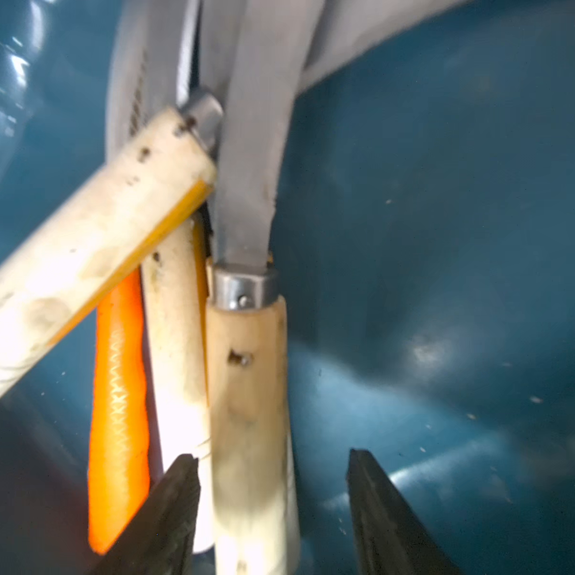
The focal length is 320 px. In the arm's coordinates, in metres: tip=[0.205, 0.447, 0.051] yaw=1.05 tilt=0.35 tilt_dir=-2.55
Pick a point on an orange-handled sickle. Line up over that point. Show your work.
Orange-handled sickle: pixel (120, 438)
Spot straight below the gripper: (276, 468)
Error right in the picture ≈ -0.076 m
Error up in the picture ≈ -0.024 m, after correcting for the viewing angle (in raw pixels, the point is above the landing spot)
Picture right, in the arm's axes = (cos(yaw), sin(yaw)) = (cos(1.05), sin(1.05)) = (0.498, 0.867)
Picture up, in the arm's axes = (-sin(yaw), cos(yaw)) = (-0.867, 0.498)
Move = error right × picture right + error up × picture up = -0.076 × (0.498, 0.867) + (-0.024) × (-0.867, 0.498) = (-0.017, -0.078) m
Target = tip + move = (0.205, 0.447) + (-0.017, -0.078) = (0.188, 0.369) m
Length of the move = √((-0.017)² + (-0.078)²) = 0.080 m
Already lined up (within 0.02 m)? 0.080 ≥ 0.02, so no
